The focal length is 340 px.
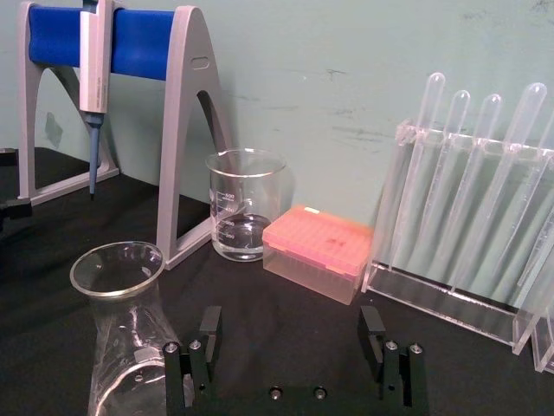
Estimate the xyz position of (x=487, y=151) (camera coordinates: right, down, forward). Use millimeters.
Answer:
(192, -51, 305)

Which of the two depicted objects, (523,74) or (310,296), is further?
(310,296)

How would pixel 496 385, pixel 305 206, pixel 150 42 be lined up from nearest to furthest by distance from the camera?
pixel 496 385
pixel 150 42
pixel 305 206

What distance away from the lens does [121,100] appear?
1.854 ft

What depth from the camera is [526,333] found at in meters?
0.305

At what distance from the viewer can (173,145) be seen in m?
0.358

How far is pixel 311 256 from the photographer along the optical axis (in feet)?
1.192

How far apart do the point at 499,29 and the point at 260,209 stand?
0.277 meters

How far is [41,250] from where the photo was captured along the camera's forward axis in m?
0.417

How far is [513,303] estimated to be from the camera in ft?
1.209

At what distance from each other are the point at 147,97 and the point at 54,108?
0.932 feet

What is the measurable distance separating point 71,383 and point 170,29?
1.097 ft

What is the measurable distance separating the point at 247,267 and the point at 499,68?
1.057 feet

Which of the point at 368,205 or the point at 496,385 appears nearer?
the point at 496,385

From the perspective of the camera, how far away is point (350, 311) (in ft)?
1.159

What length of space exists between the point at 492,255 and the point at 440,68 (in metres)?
0.201

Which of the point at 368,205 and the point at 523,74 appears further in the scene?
the point at 368,205

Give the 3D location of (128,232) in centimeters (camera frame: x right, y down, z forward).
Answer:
(-19.9, 3.3, 46.3)

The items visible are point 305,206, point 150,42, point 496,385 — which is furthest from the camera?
point 305,206

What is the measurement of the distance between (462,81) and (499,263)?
192 mm

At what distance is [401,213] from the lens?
0.391 m

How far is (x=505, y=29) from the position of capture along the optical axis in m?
0.283

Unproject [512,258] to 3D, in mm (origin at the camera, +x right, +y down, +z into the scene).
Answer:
(247, 52, 350)
